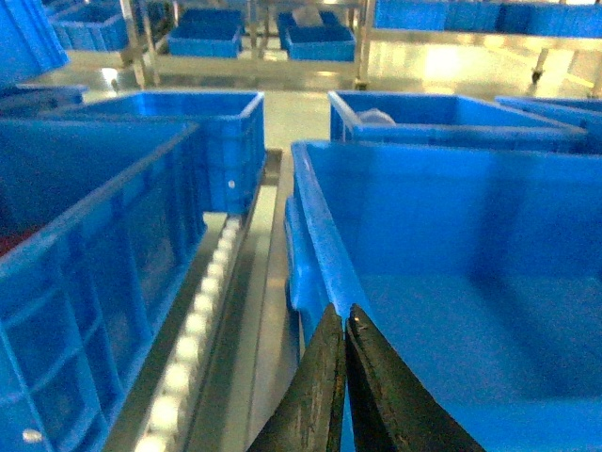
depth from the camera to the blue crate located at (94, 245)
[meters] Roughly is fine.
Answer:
0.28 meters.
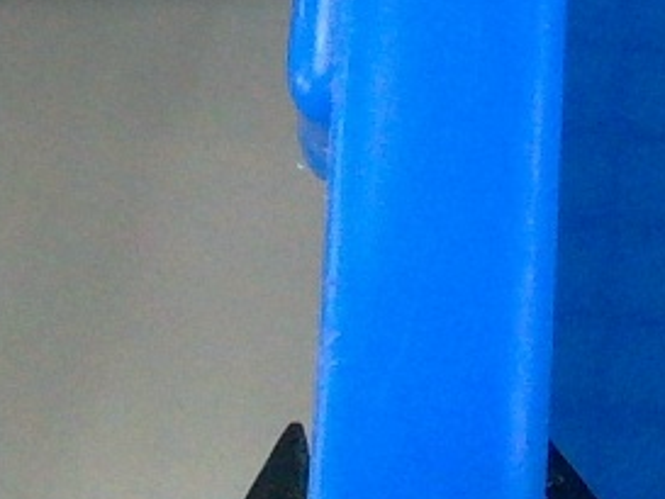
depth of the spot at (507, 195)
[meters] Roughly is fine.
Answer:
0.07 meters.
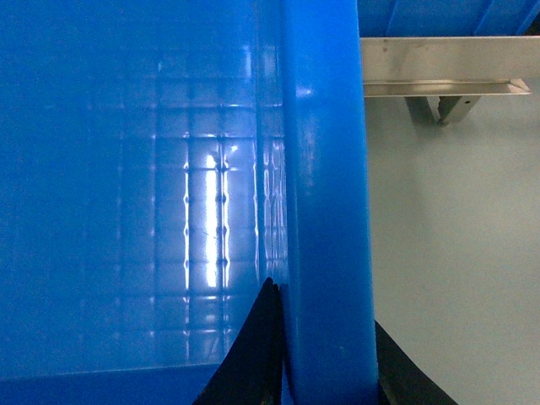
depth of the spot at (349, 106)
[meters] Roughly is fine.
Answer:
0.07 meters.
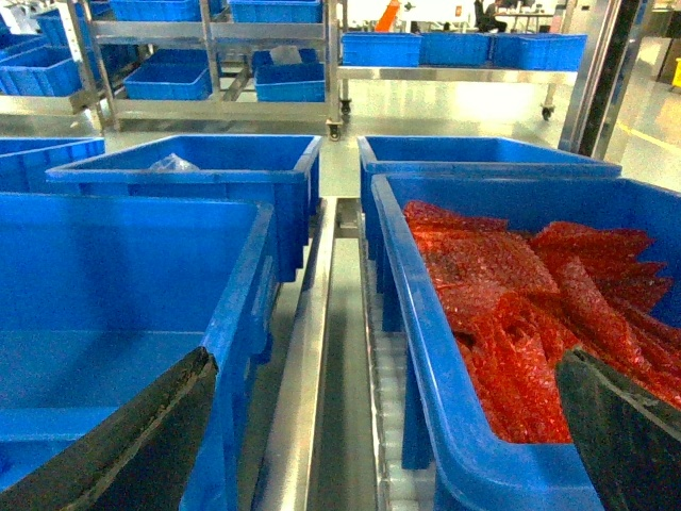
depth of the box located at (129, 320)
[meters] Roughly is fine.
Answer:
0.48 meters.
